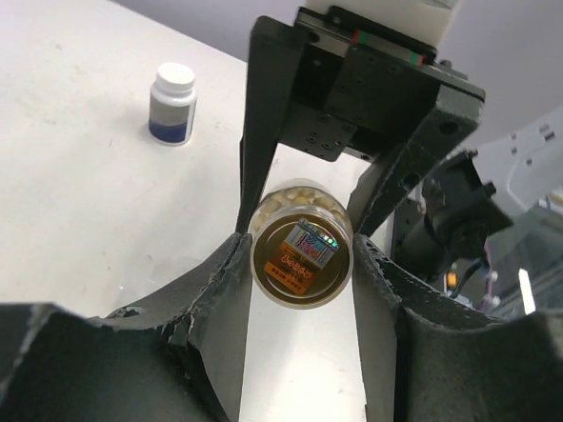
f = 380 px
the white cap located at (176, 75) offset from the gripper tips along pointing direction ... 0.272 m
left or right from the gripper to the white cap located at (176, 75) ... Left
